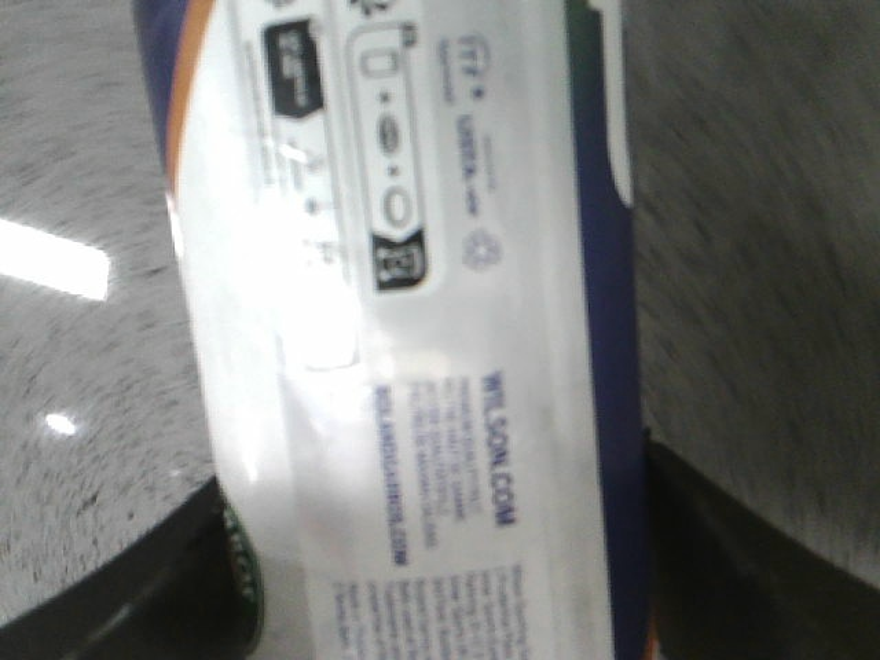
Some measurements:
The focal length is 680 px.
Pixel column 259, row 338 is 13.1 centimetres above the counter.
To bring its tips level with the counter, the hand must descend 9.0 centimetres.
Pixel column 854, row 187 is 0.0 centimetres above the counter.
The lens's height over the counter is 19.9 centimetres.
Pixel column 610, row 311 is 11.4 centimetres above the counter.
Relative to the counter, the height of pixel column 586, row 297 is 11.7 centimetres.
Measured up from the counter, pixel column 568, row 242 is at 11.9 centimetres.
